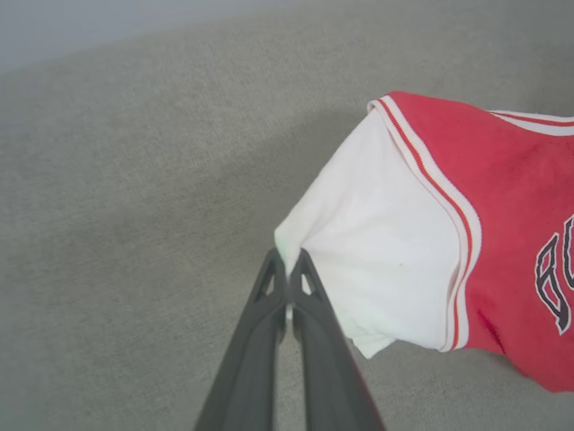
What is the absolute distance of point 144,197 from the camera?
0.727ft

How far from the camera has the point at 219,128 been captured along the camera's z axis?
0.244 m

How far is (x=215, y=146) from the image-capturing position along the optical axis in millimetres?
239

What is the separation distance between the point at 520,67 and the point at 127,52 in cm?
42.6

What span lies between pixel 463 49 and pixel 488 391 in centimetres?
34.9

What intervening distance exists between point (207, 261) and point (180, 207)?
0.149ft

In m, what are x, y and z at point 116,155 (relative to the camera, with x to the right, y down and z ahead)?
(-0.131, -0.046, 0.226)

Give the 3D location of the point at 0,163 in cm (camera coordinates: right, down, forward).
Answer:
(-21.5, -3.9, 21.4)

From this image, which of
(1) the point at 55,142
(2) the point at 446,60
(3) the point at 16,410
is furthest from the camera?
(2) the point at 446,60

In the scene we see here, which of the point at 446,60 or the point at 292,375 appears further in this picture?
the point at 446,60

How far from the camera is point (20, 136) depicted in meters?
0.220

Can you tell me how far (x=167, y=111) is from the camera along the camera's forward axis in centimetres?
24.0

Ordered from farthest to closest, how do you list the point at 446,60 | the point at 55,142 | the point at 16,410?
the point at 446,60
the point at 55,142
the point at 16,410

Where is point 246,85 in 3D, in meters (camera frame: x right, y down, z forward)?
(-0.037, -0.115, 0.258)

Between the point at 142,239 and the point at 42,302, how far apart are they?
76 mm

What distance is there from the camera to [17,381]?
0.621 ft

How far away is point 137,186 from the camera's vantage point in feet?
0.730

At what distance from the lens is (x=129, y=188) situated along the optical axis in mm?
222

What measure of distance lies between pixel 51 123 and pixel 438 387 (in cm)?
37.5

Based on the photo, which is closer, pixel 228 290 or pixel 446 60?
pixel 228 290

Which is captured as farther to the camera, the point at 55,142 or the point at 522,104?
the point at 522,104

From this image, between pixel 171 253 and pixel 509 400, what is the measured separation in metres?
0.316

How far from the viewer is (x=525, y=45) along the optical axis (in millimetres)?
347
